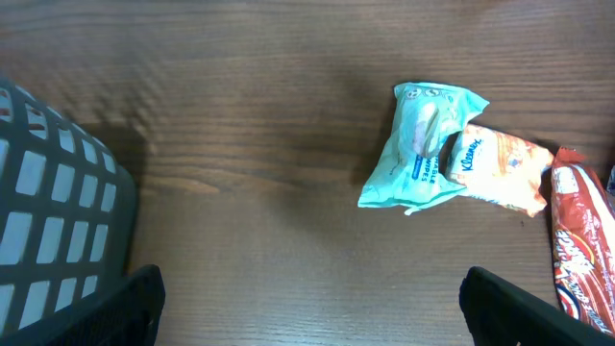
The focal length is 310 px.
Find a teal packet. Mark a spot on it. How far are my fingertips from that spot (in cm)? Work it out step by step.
Where the fingertips would meet: pixel (306, 284), depth ≈ 9.5 cm
Teal packet: pixel (406, 183), depth ≈ 22.6 cm
Forward = object depth - fingertip depth = 22.6 - 9.5 = 13.1 cm
Right of the fingertips ≈ 7.2 cm
Down from the fingertips ≈ -2.7 cm
Distance = √(forward² + right² + down²) = √(13.1² + 7.2² + (-2.7)²) = 15.2 cm
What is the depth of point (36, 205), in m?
0.19
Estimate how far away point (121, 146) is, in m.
0.30
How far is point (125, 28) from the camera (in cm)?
33.8
